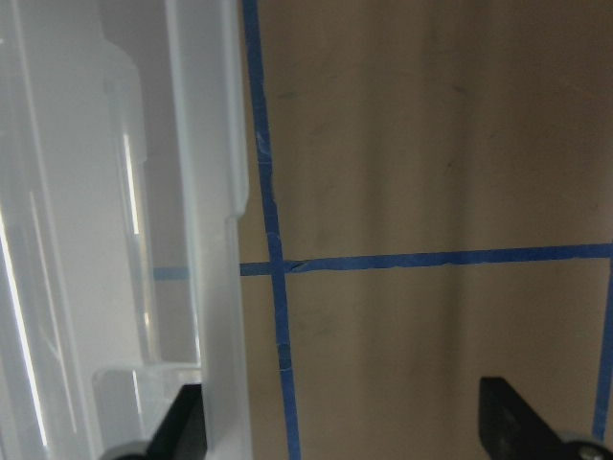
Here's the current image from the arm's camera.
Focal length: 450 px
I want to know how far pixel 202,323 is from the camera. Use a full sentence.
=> The estimated depth of pixel 202,323 from the camera is 139 millimetres.
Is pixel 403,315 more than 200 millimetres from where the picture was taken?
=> yep
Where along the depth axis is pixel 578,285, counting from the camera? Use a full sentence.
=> The range from the camera to pixel 578,285 is 313 millimetres.
